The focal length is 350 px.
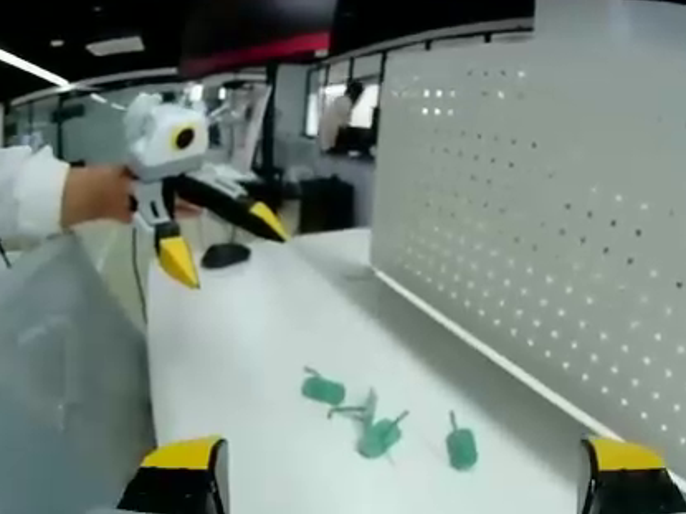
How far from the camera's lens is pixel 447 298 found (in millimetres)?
455

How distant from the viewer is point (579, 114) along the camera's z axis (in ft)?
0.817

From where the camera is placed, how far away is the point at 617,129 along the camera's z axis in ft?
0.713

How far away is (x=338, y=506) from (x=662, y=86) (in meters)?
0.426

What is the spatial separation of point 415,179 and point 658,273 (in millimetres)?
345

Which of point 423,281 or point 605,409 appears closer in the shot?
point 605,409

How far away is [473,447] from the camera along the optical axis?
25.2 centimetres

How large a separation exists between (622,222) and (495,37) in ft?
12.744

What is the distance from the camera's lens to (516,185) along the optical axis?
33.2 cm

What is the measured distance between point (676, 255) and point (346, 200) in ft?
9.064

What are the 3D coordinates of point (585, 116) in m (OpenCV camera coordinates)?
(0.213, -0.135, 0.244)

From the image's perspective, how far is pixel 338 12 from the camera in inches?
26.50

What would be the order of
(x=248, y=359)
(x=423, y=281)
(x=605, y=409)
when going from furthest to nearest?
(x=423, y=281)
(x=248, y=359)
(x=605, y=409)

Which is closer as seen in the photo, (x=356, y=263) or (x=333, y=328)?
(x=333, y=328)

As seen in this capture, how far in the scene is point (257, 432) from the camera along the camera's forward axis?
28.5 centimetres

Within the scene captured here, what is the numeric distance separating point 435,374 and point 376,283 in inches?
9.43

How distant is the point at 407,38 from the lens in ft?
13.436

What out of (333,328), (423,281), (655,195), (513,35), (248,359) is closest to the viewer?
(655,195)

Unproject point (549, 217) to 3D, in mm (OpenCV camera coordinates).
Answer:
(201, -42, 300)

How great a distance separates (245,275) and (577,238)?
51.0 cm

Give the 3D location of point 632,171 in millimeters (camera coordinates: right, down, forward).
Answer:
(236, -79, 213)

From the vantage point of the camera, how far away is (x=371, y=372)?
1.221 feet

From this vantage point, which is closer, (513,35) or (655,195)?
(655,195)
